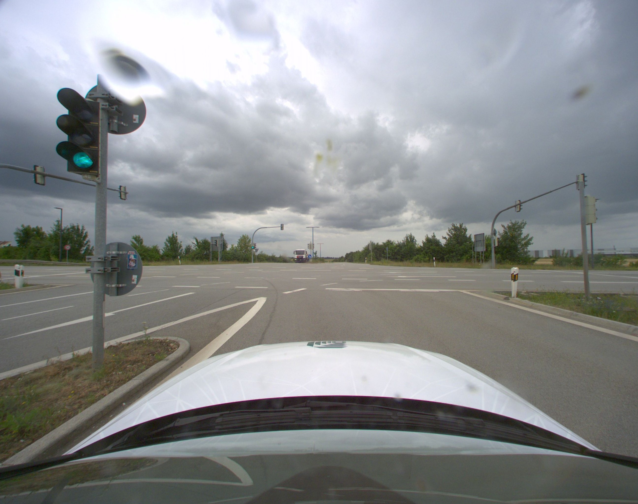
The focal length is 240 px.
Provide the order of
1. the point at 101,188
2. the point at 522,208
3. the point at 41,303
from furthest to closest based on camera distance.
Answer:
1. the point at 522,208
2. the point at 41,303
3. the point at 101,188

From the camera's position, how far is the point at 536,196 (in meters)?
19.3

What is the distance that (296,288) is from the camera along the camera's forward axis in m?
10.2

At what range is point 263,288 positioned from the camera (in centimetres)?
1003

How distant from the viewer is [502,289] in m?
9.73

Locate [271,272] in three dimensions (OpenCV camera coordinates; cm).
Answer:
(-402, 169, 1863)

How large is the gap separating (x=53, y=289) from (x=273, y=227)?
30750mm

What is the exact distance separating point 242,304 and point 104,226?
4.34m

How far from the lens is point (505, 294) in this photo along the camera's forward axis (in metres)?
8.65

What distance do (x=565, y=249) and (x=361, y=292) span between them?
114 ft

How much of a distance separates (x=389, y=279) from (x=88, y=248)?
147ft

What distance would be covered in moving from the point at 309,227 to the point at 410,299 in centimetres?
3831

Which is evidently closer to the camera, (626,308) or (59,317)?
(626,308)

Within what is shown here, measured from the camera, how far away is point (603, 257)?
28.9 metres

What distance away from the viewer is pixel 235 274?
16736 millimetres

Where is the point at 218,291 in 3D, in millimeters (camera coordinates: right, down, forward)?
(-4048, 1574, 9230)

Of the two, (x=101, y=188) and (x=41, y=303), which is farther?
(x=41, y=303)

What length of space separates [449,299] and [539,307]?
217 cm

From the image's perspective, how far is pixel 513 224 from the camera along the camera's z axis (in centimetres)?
3128

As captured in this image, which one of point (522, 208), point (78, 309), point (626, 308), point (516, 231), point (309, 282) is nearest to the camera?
point (626, 308)

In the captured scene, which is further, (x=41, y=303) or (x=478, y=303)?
(x=41, y=303)

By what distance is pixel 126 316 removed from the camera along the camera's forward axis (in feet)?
19.5

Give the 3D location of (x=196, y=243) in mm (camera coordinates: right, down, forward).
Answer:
(-22732, -1273, 42561)
